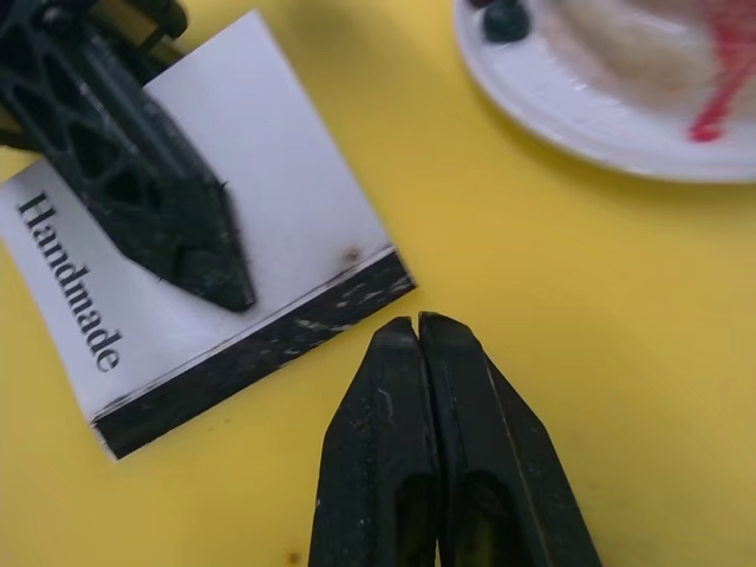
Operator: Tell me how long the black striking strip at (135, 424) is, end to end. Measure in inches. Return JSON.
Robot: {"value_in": 3.2}
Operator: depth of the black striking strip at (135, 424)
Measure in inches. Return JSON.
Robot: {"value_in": 4.2}
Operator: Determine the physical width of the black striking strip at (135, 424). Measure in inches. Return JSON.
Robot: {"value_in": 0.4}
